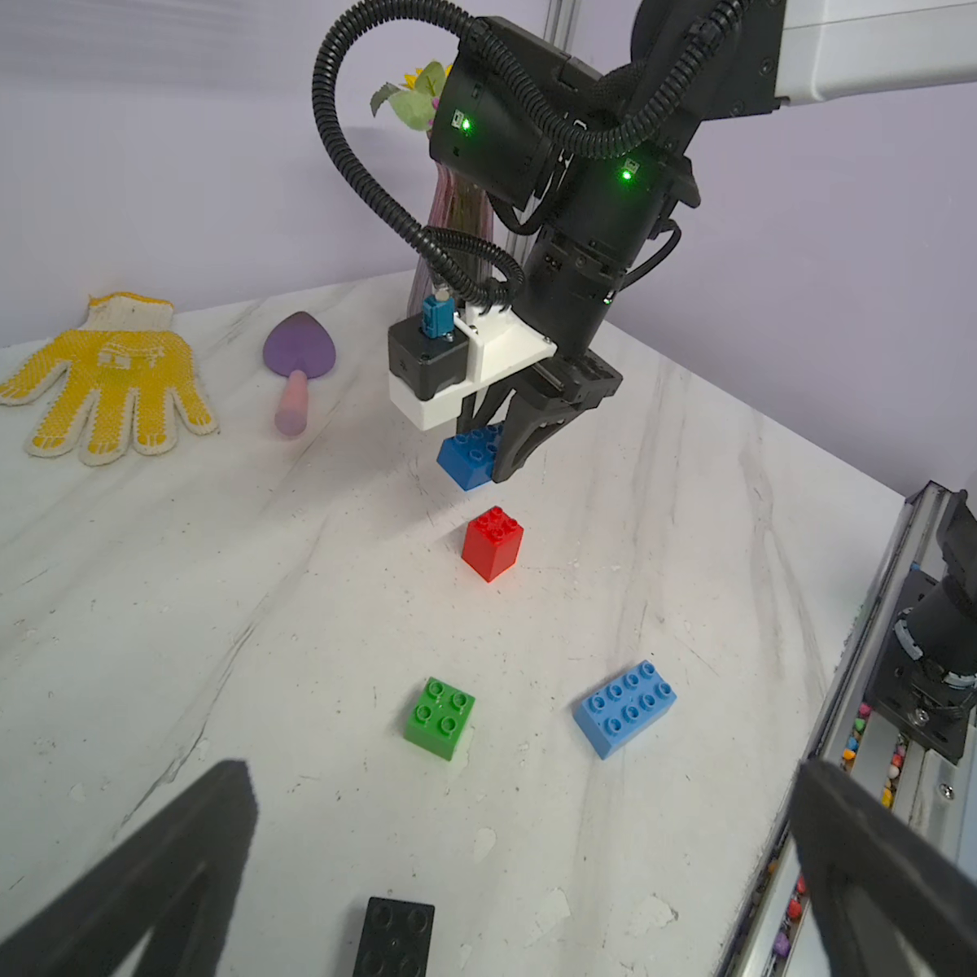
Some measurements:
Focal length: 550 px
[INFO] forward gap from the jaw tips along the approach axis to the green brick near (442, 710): 18 cm.
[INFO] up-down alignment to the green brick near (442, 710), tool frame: Down 18 cm.
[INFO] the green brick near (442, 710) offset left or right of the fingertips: Left 5 cm.
